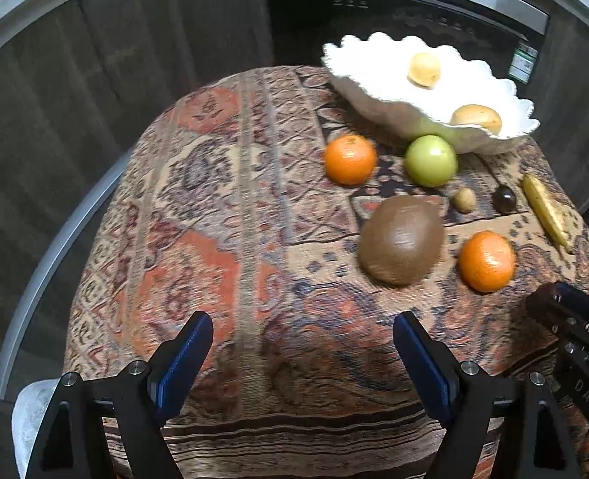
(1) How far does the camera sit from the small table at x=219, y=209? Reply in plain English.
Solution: Along the camera's viewing axis, the small table at x=219, y=209 is 22.6cm out.
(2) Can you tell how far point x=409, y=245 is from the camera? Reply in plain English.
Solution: The range from the camera to point x=409, y=245 is 15.0cm.
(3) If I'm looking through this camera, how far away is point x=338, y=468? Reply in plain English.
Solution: Seen from the camera, point x=338, y=468 lies at a depth of 11.2cm.
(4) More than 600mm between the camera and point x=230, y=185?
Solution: No
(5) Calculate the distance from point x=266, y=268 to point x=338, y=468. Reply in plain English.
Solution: A straight line from point x=266, y=268 to point x=338, y=468 would be 14.9cm long.
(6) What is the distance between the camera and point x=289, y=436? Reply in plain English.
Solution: Point x=289, y=436 has a depth from the camera of 12.7cm.
